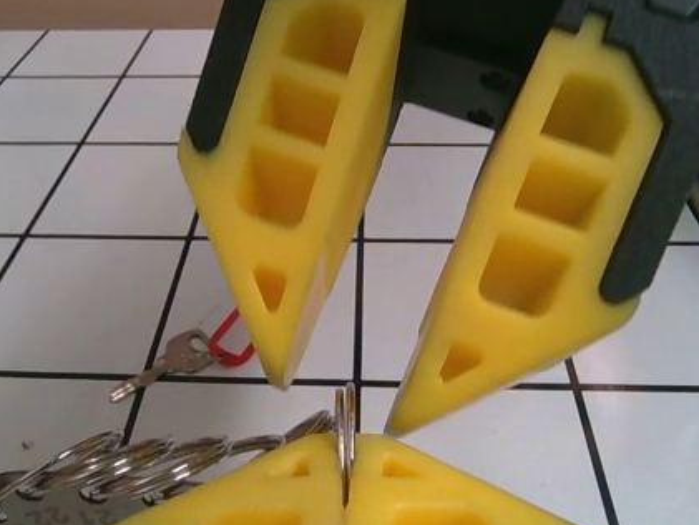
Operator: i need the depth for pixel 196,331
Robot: 33.1 centimetres
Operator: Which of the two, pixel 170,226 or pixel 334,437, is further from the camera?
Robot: pixel 170,226
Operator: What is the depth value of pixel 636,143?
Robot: 9.0 centimetres
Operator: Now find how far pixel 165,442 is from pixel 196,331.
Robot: 6.4 centimetres
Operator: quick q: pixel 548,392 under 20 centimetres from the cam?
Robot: no
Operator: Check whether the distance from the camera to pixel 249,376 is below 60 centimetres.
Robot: yes
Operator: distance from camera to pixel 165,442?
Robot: 28.3 centimetres
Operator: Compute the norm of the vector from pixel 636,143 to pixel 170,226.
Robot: 33.5 centimetres
